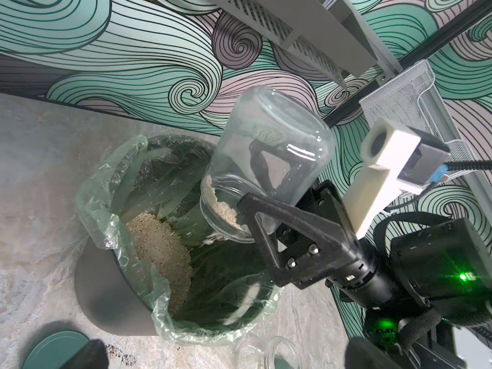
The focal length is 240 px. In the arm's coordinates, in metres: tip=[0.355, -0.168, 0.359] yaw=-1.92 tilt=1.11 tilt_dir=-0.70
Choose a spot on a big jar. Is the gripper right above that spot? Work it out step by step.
Big jar: at (274, 138)
Where the gripper would land: (86, 355)
Offset right in the image ≈ 0.032 m
Offset up in the image ≈ 0.116 m
Image right, in the arm's axes = (cos(yaw), sin(yaw)) = (cos(-1.92), sin(-1.92)) = (-0.342, -0.940)
Image up, in the arm's axes = (-sin(yaw), cos(yaw)) = (0.940, -0.342)
Move = offset right × image right + offset up × image up = 0.032 × (-0.342, -0.940) + 0.116 × (0.940, -0.342) = (0.098, -0.070) m
Goal = tip + move = (0.355, -0.168) + (0.098, -0.070) = (0.453, -0.238) m
Length of the move = √(0.098² + (-0.070)²) = 0.120 m
Lined up (within 0.02 m)? 0.120 ≥ 0.02, so no
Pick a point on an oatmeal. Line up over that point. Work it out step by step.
Oatmeal: at (162, 250)
Where the gripper would land: (86, 355)
Offset right in the image ≈ 0.068 m
Offset up in the image ≈ 0.144 m
Image right, in the arm's axes = (cos(yaw), sin(yaw)) = (cos(-1.92), sin(-1.92)) = (-0.342, -0.940)
Image up, in the arm's axes = (-sin(yaw), cos(yaw)) = (0.940, -0.342)
Move = offset right × image right + offset up × image up = 0.068 × (-0.342, -0.940) + 0.144 × (0.940, -0.342) = (0.112, -0.113) m
Goal = tip + move = (0.355, -0.168) + (0.112, -0.113) = (0.467, -0.281) m
Length of the move = √(0.112² + (-0.113)²) = 0.159 m
Lined up to begin with (within 0.02 m)? 0.159 ≥ 0.02, so no
